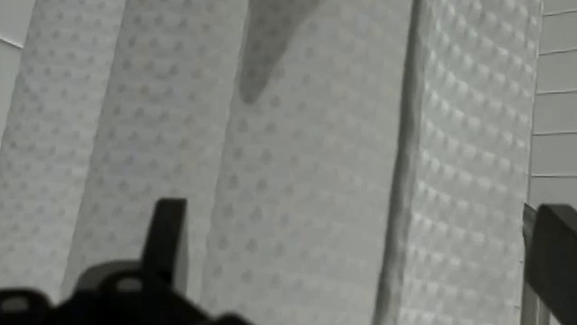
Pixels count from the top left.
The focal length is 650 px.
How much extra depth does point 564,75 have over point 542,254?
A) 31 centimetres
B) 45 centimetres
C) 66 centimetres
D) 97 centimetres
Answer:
D
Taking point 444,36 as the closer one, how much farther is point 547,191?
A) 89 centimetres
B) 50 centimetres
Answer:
A
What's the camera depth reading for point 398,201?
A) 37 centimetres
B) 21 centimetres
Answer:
B
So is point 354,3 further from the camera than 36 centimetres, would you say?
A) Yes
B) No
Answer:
B
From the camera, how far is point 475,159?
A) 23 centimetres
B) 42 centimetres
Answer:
A
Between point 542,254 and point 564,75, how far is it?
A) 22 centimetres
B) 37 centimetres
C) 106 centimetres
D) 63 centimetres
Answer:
C
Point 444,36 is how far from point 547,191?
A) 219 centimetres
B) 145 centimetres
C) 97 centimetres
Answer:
C
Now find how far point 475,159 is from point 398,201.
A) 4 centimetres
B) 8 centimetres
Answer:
A
